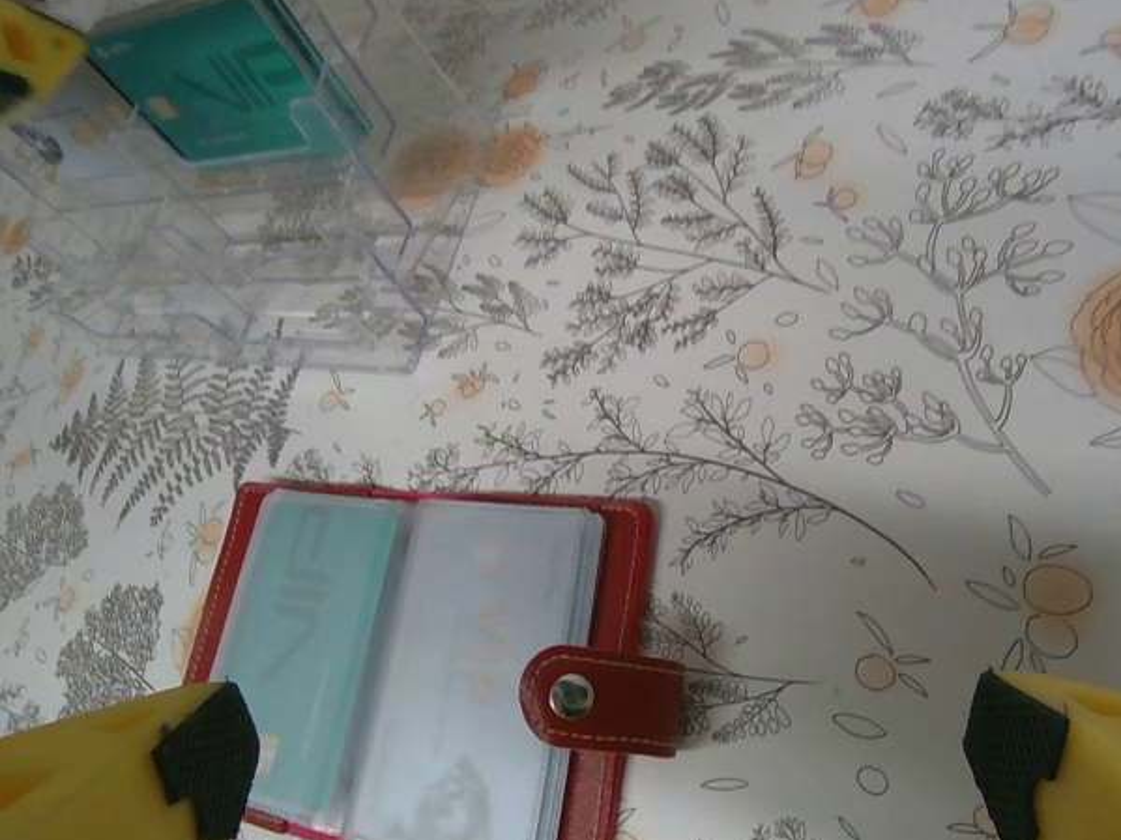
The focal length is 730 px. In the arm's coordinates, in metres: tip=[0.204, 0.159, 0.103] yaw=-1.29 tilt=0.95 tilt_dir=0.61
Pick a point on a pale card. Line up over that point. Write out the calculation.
Pale card: at (470, 680)
Spot straight below the gripper: (776, 739)
Offset right in the picture ≈ -0.078 m
Offset up in the picture ≈ 0.017 m
Picture right, in the arm's axes = (cos(yaw), sin(yaw)) = (cos(-1.29), sin(-1.29)) = (0.277, -0.961)
Picture up, in the arm's axes = (-sin(yaw), cos(yaw)) = (0.961, 0.277)
Move = offset right × picture right + offset up × picture up = -0.078 × (0.277, -0.961) + 0.017 × (0.961, 0.277) = (-0.005, 0.080) m
New position = tip + move = (0.204, 0.159) + (-0.005, 0.080) = (0.199, 0.239) m
Distance to move = √((-0.005)² + 0.080²) = 0.080 m
Lined up to begin with (within 0.02 m)? 0.080 ≥ 0.02, so no
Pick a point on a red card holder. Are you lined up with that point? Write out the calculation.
Red card holder: at (631, 605)
Spot straight below the gripper: (776, 739)
Offset right in the picture ≈ -0.033 m
Offset up in the picture ≈ 0.034 m
Picture right, in the arm's axes = (cos(yaw), sin(yaw)) = (cos(-1.29), sin(-1.29)) = (0.277, -0.961)
Picture up, in the arm's axes = (-sin(yaw), cos(yaw)) = (0.961, 0.277)
Move = offset right × picture right + offset up × picture up = -0.033 × (0.277, -0.961) + 0.034 × (0.961, 0.277) = (0.024, 0.041) m
New position = tip + move = (0.204, 0.159) + (0.024, 0.041) = (0.228, 0.200) m
Distance to move = √(0.024² + 0.041²) = 0.048 m
Lined up (within 0.02 m)? 0.048 ≥ 0.02, so no
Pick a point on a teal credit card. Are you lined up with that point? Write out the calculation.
Teal credit card: at (302, 640)
Spot straight below the gripper: (776, 739)
Offset right in the picture ≈ -0.140 m
Offset up in the picture ≈ 0.033 m
Picture right, in the arm's axes = (cos(yaw), sin(yaw)) = (cos(-1.29), sin(-1.29)) = (0.277, -0.961)
Picture up, in the arm's axes = (-sin(yaw), cos(yaw)) = (0.961, 0.277)
Move = offset right × picture right + offset up × picture up = -0.140 × (0.277, -0.961) + 0.033 × (0.961, 0.277) = (-0.007, 0.144) m
New position = tip + move = (0.204, 0.159) + (-0.007, 0.144) = (0.197, 0.303) m
Distance to move = √((-0.007)² + 0.144²) = 0.144 m
Lined up (within 0.02 m)? 0.144 ≥ 0.02, so no
